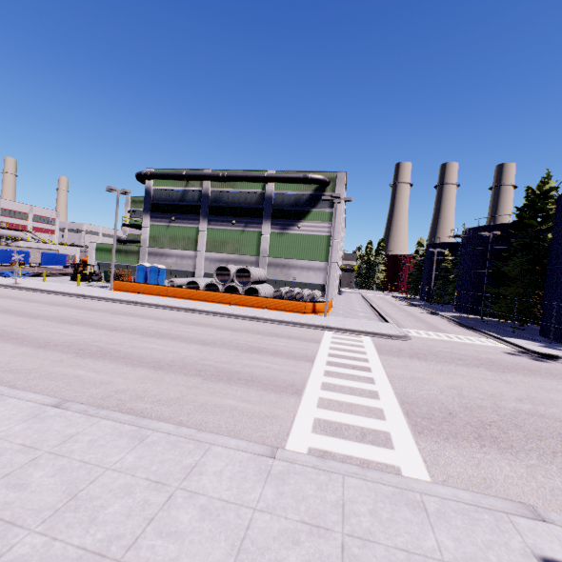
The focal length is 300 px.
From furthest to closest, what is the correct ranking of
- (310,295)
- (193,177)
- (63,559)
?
(193,177), (310,295), (63,559)

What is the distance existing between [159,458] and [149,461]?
18cm

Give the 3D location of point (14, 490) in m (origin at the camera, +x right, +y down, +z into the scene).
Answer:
(-3.82, 2.99, 4.27)

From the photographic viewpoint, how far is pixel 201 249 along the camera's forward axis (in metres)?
37.2

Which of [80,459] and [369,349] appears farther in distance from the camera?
[369,349]

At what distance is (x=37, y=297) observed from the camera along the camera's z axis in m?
22.8

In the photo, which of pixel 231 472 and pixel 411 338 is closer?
pixel 231 472

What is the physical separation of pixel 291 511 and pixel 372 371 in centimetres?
880

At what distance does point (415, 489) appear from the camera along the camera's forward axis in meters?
5.20

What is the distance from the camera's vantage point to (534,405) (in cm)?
1056

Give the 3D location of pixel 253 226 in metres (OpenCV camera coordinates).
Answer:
(-3.27, -6.54, 36.04)

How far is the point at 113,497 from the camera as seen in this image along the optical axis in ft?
14.2

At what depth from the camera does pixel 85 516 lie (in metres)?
3.97

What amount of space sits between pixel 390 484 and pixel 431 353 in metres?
13.2

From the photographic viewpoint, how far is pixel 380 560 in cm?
384

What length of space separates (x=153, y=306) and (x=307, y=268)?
1749 centimetres

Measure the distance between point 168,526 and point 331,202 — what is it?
33.4m

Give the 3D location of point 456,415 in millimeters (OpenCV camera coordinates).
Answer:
(5119, 3926, 9051)

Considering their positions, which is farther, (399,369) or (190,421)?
(399,369)

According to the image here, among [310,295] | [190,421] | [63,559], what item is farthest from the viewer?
[310,295]

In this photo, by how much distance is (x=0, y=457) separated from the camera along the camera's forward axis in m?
4.89

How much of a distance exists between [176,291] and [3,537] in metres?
25.4

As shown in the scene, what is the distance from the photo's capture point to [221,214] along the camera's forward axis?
36.8m
